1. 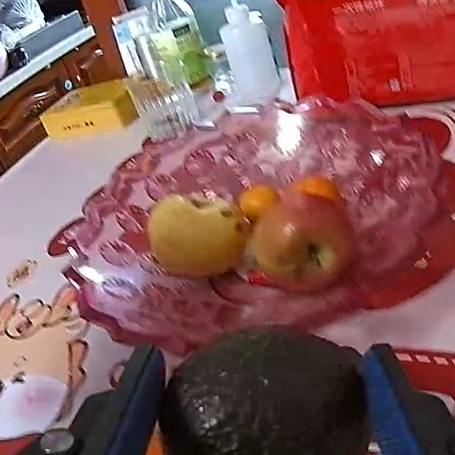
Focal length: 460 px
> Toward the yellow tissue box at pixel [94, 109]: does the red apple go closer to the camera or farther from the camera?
farther
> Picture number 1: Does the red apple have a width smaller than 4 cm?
no
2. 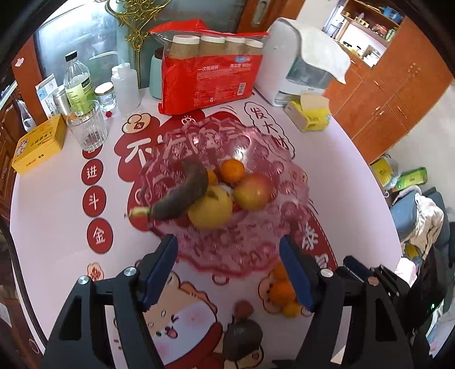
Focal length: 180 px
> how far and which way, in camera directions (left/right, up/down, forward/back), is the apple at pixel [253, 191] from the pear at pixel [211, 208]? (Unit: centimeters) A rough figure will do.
right: 6 cm, up: 2 cm, forward: 4 cm
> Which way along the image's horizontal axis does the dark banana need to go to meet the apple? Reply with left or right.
right
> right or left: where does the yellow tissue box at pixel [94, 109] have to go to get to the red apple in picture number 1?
right
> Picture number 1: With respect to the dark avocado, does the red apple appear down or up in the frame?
up
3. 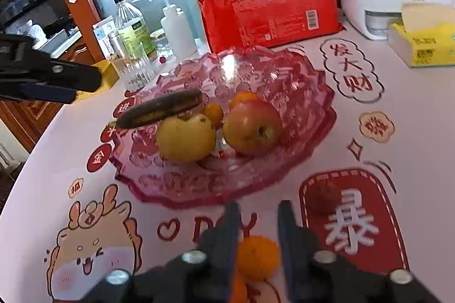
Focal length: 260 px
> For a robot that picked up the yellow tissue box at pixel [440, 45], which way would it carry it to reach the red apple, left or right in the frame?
left
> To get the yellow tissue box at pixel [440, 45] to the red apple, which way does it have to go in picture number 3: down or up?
down
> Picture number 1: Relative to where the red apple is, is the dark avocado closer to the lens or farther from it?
closer
